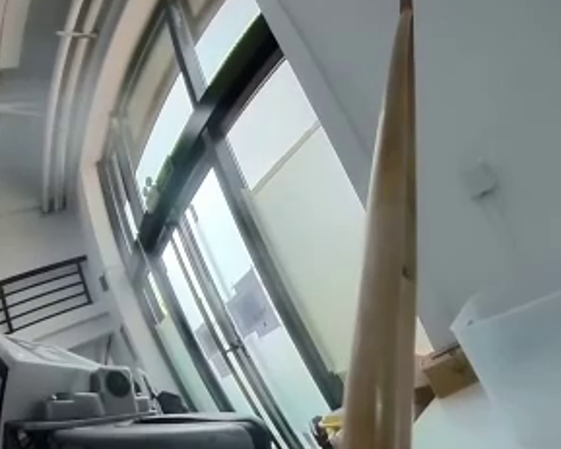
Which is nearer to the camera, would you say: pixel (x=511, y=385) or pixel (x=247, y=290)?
Of pixel (x=511, y=385) and pixel (x=247, y=290), nearest the camera position is pixel (x=511, y=385).

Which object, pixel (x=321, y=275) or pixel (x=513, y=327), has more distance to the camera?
Comparing pixel (x=321, y=275) with pixel (x=513, y=327), the object at greater depth is pixel (x=321, y=275).

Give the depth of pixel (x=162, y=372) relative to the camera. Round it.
The distance from the camera to pixel (x=162, y=372) is 3.6 metres.

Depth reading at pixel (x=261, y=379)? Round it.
The depth of pixel (x=261, y=379) is 2.2 metres.

